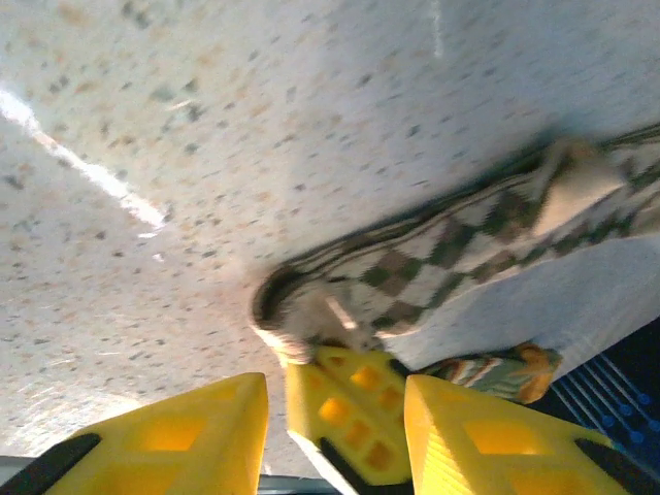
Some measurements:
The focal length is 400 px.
In this picture, how far from the camera is the spot at pixel [55, 172]?
Options: 87 millimetres | 52 millimetres
=> 87 millimetres
Is the spot at pixel [589, 362] more in the foreground than the spot at pixel [200, 218]?
Options: Yes | No
=> No
Is the spot at pixel [332, 469] farther from the camera than the spot at pixel [224, 97], or is it the other way around?
Options: the spot at pixel [224, 97] | the spot at pixel [332, 469]
=> the spot at pixel [332, 469]
Depth estimate for the spot at pixel [135, 316], please.
Options: 130 millimetres | 92 millimetres | 183 millimetres
=> 130 millimetres
If I'm looking through this camera, how far away is the spot at pixel [385, 118]?
Options: 117 millimetres | 210 millimetres
=> 117 millimetres
